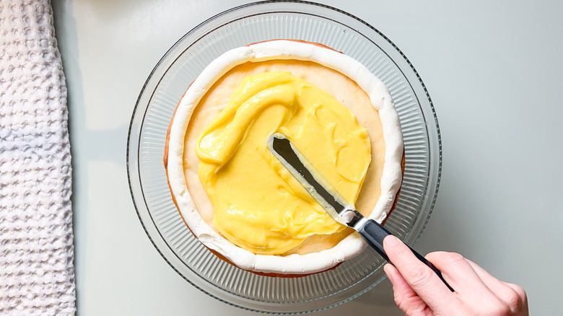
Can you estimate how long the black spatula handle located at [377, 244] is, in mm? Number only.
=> 96
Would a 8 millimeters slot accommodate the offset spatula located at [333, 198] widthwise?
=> No
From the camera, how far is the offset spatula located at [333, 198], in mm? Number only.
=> 630
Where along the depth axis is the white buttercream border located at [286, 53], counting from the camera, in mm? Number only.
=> 665
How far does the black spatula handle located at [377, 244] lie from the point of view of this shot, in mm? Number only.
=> 619
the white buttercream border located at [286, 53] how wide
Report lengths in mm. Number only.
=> 219
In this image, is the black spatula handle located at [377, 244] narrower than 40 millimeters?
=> Yes
